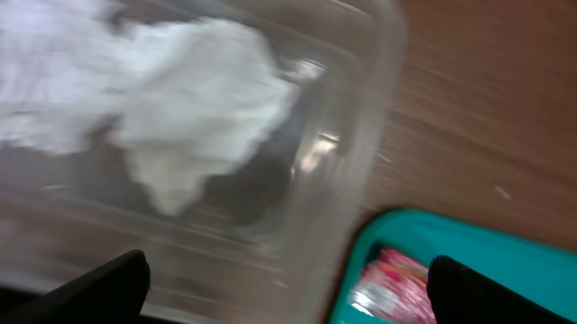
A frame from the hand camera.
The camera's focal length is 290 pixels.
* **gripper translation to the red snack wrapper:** right: 8.2 cm, then down: 13.2 cm, then forward: 9.8 cm
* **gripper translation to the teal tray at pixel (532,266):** right: 23.3 cm, then down: 13.9 cm, then forward: 13.5 cm
